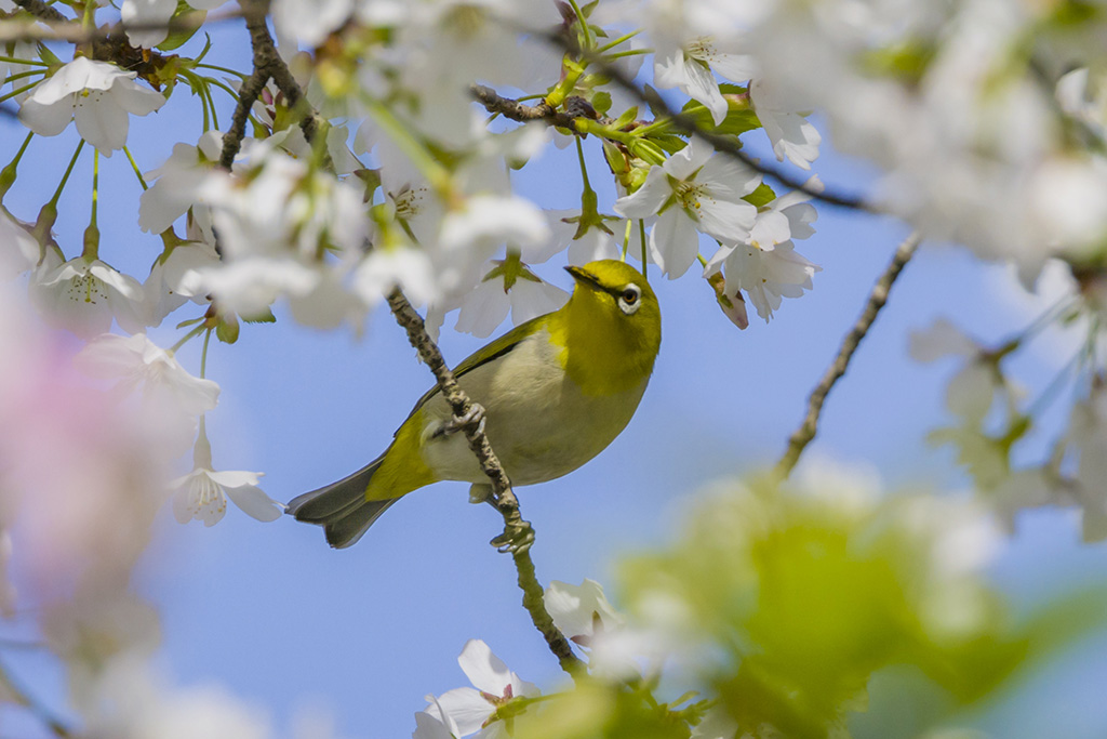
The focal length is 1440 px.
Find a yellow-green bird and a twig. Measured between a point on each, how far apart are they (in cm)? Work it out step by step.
Yellow-green bird: at (520, 403), depth ~ 39.7 cm
Twig: at (492, 472), depth ~ 34.0 cm
Offset in the image plane ~ 1.6 cm
Depth offset = 39.7 - 34.0 = 5.7 cm
Distance = sqrt(offset in the image plane**2 + depth offset**2) = sqrt(1.6**2 + 5.7**2) = 5.9 cm
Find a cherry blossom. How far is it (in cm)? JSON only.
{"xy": [692, 203], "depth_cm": 31.3}
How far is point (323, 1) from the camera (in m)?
0.217
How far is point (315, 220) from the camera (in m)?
0.219
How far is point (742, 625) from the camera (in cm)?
19.6
